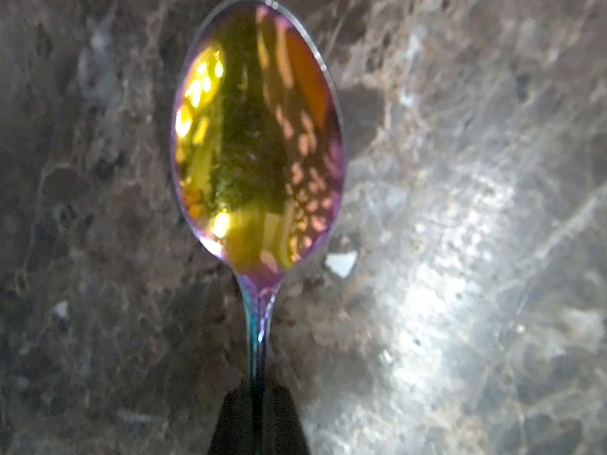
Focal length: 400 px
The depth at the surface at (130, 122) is 8.3cm.
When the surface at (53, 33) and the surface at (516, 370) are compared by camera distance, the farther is the surface at (516, 370).
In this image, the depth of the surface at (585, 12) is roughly 8.3cm.
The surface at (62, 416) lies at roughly 9.9cm from the camera.
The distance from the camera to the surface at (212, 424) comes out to 10.2cm.
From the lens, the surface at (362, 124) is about 8.6cm away.
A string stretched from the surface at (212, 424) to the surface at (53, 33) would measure 9.3cm.
